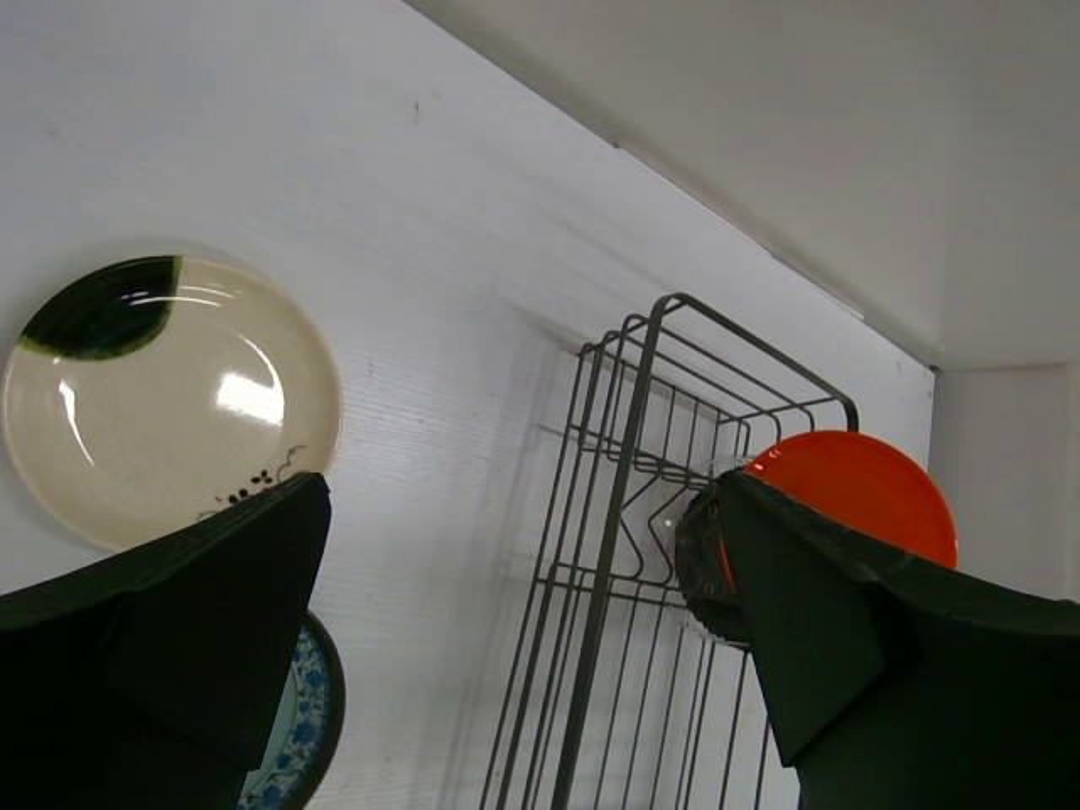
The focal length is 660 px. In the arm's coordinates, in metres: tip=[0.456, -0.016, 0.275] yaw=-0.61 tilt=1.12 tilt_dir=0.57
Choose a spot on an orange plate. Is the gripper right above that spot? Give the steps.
Orange plate: pixel (846, 473)
Where the gripper would land: (237, 482)
Offset right in the image ≈ 0.345 m
Offset up in the image ≈ 0.003 m
Image right, in the arm's axes = (cos(yaw), sin(yaw)) = (cos(-0.61), sin(-0.61)) = (0.820, -0.573)
Image up, in the arm's axes = (-sin(yaw), cos(yaw)) = (0.573, 0.820)
Move = offset right × image right + offset up × image up = 0.345 × (0.820, -0.573) + 0.003 × (0.573, 0.820) = (0.285, -0.195) m
New position = tip + move = (0.456, -0.016) + (0.285, -0.195) = (0.741, -0.211) m
Length of the move = √(0.285² + (-0.195)²) = 0.345 m
Lined up (within 0.02 m)? 0.345 ≥ 0.02, so no
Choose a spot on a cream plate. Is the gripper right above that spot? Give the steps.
Cream plate: pixel (174, 387)
Where the gripper would land: (237, 482)
Offset right in the image ≈ -0.032 m
Offset up in the image ≈ 0.048 m
Image right, in the arm's axes = (cos(yaw), sin(yaw)) = (cos(-0.61), sin(-0.61)) = (0.820, -0.573)
Image up, in the arm's axes = (-sin(yaw), cos(yaw)) = (0.573, 0.820)
Move = offset right × image right + offset up × image up = -0.032 × (0.820, -0.573) + 0.048 × (0.573, 0.820) = (0.001, 0.058) m
New position = tip + move = (0.456, -0.016) + (0.001, 0.058) = (0.457, 0.042) m
Length of the move = √(0.001² + 0.058²) = 0.058 m
Lined up (within 0.02 m)? 0.058 ≥ 0.02, so no
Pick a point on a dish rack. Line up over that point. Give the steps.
Dish rack: pixel (631, 709)
Where the gripper would land: (237, 482)
Offset right in the image ≈ 0.303 m
Offset up in the image ≈ -0.184 m
Image right, in the arm's axes = (cos(yaw), sin(yaw)) = (cos(-0.61), sin(-0.61)) = (0.820, -0.573)
Image up, in the arm's axes = (-sin(yaw), cos(yaw)) = (0.573, 0.820)
Move = offset right × image right + offset up × image up = 0.303 × (0.820, -0.573) + (-0.184) × (0.573, 0.820) = (0.143, -0.324) m
New position = tip + move = (0.456, -0.016) + (0.143, -0.324) = (0.599, -0.340) m
Length of the move = √(0.143² + (-0.324)²) = 0.354 m
Lined up before moving (within 0.02 m)? 0.354 ≥ 0.02, so no
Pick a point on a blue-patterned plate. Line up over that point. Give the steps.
Blue-patterned plate: pixel (306, 733)
Where the gripper would land: (237, 482)
Offset right in the image ≈ 0.040 m
Offset up in the image ≈ -0.139 m
Image right, in the arm's axes = (cos(yaw), sin(yaw)) = (cos(-0.61), sin(-0.61)) = (0.820, -0.573)
Image up, in the arm's axes = (-sin(yaw), cos(yaw)) = (0.573, 0.820)
Move = offset right × image right + offset up × image up = 0.040 × (0.820, -0.573) + (-0.139) × (0.573, 0.820) = (-0.047, -0.137) m
New position = tip + move = (0.456, -0.016) + (-0.047, -0.137) = (0.409, -0.153) m
Length of the move = √((-0.047)² + (-0.137)²) = 0.145 m
Lined up before moving (within 0.02 m)? 0.145 ≥ 0.02, so no
